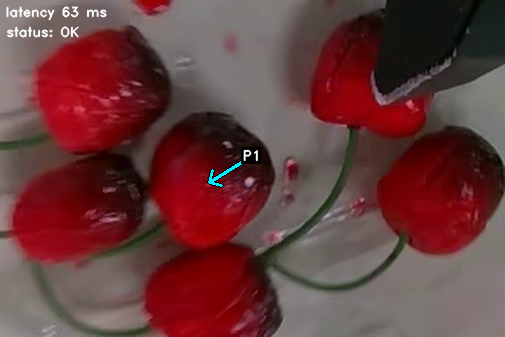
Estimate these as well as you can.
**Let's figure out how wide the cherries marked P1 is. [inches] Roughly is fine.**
1

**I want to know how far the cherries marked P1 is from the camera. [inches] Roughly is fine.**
6

